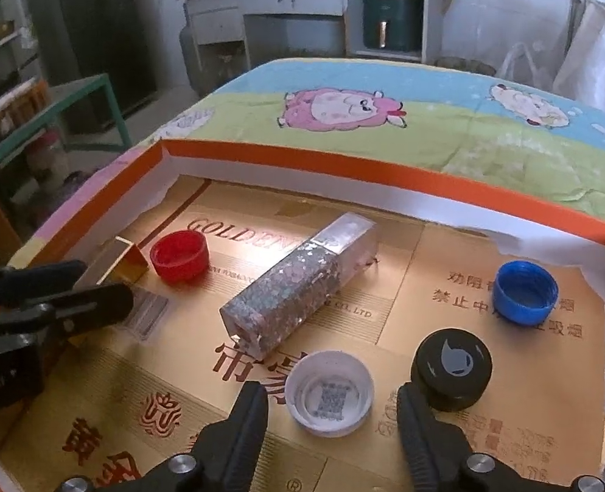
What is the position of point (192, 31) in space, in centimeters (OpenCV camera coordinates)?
(-58.2, -112.0, 166.9)

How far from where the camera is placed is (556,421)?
106 mm

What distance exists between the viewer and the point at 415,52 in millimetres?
1379

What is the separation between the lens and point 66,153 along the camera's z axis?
1.69 metres

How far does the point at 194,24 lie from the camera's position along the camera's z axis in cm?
162.4

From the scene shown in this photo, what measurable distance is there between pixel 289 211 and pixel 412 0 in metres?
1.49

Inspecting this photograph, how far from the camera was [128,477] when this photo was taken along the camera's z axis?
4.56 inches

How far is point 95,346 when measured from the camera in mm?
163

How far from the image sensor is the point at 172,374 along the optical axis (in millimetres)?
146

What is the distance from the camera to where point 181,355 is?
0.501ft

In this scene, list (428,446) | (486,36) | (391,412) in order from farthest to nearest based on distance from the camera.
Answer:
(486,36)
(391,412)
(428,446)

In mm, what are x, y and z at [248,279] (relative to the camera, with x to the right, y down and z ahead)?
(-26, 16, 180)

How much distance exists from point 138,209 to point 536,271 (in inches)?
9.46

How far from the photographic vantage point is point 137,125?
2152 mm

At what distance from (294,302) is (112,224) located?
0.15 m

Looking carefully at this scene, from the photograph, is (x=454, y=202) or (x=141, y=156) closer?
(x=454, y=202)

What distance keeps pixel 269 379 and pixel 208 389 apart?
1.02 inches

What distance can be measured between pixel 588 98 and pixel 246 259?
124.4cm

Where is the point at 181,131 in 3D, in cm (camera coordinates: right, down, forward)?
(-11.6, -11.1, 33.7)

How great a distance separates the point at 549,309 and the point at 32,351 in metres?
0.19

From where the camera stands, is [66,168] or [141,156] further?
[66,168]

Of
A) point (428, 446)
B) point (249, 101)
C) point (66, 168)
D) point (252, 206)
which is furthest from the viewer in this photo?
point (66, 168)

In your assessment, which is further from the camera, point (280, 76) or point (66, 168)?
point (66, 168)
